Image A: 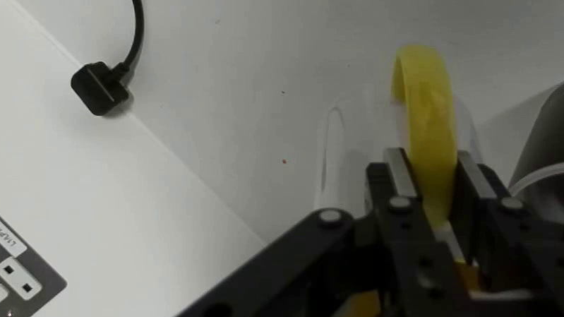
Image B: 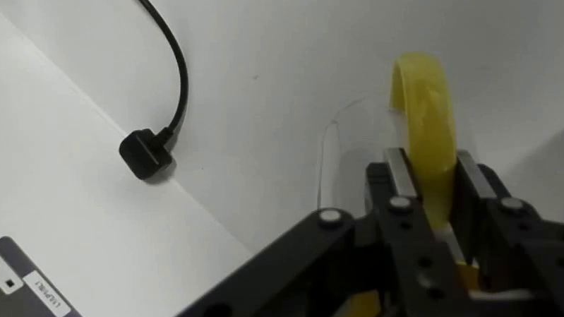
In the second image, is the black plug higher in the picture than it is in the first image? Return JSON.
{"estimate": "no"}
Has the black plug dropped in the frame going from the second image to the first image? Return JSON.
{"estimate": "no"}
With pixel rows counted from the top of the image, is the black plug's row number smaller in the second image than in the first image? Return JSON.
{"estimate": "no"}
